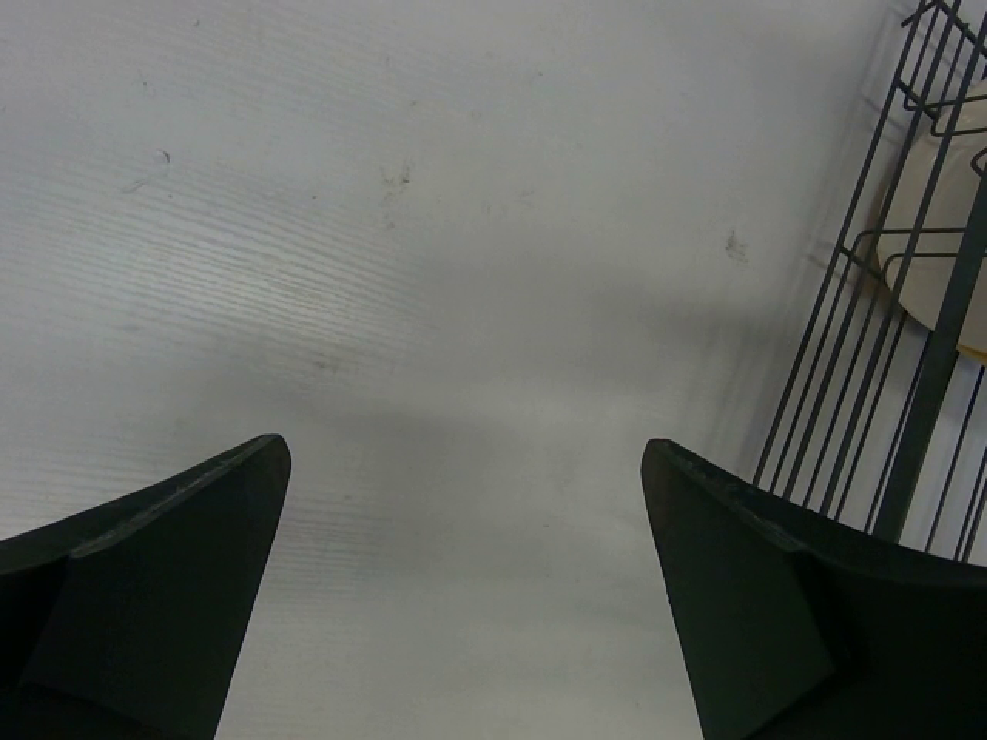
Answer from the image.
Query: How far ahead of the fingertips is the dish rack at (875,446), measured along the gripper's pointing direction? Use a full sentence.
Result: Only counting the approach direction, the dish rack at (875,446) is forward of the fingertip plane by 5.3 inches.
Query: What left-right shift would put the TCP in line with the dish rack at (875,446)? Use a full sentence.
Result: I need to move sideways to line up with the dish rack at (875,446), and the move is 10.2 inches right.
